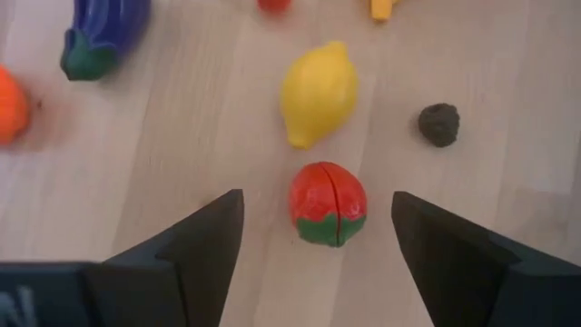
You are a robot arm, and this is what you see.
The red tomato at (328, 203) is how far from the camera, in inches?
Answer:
5.8in.
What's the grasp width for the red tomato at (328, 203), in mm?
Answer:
40mm.
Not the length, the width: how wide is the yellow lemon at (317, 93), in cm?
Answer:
4.5cm.
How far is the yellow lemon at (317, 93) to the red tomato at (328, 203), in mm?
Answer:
56mm.
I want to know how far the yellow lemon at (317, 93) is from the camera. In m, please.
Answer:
0.150m.
